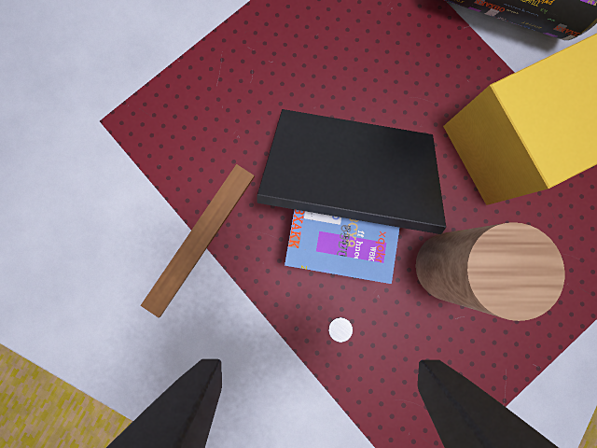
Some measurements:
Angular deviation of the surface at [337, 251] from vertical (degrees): 90 degrees
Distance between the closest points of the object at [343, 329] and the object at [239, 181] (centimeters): 11.3 cm
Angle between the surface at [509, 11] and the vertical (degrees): 8 degrees
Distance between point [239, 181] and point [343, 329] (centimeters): 14.1 cm
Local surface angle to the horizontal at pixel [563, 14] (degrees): 76 degrees
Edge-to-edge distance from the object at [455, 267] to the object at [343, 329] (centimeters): 6.3 cm
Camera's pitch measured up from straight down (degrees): 5 degrees
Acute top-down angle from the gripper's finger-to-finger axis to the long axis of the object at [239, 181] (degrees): 57 degrees
